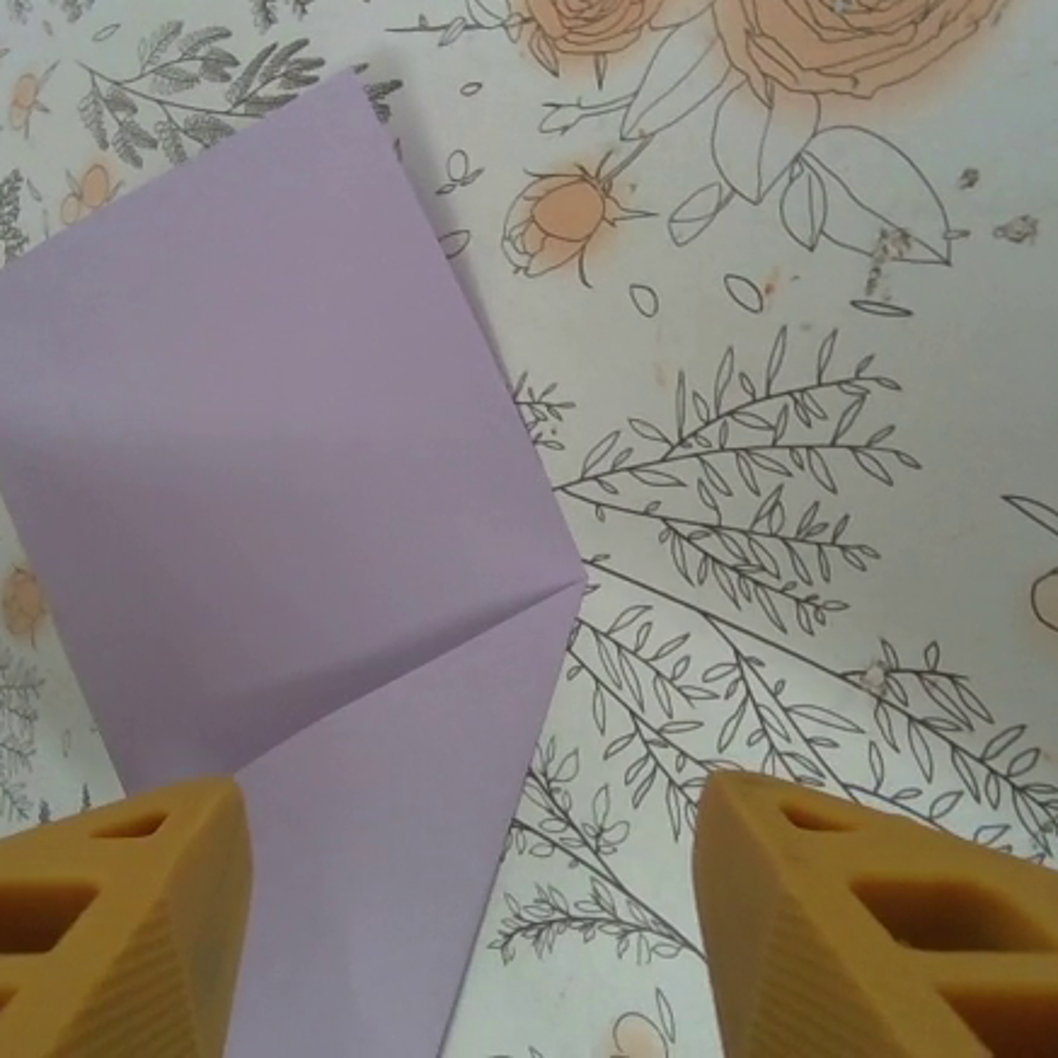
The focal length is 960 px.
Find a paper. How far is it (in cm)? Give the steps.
Pixel: (272, 502)
Endpoints: (151, 182), (469, 962)
Size in pixels = √((469 - 151)² + (962 - 182)²) = 842 px
Physical size ≈ 15.5 cm
Distance = focal length × physical size / size in pixels = 960 × 15.5 / 842 = 17.7 cm
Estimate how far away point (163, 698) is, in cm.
20.1
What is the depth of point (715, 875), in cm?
8.9
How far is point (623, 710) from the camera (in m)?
0.14
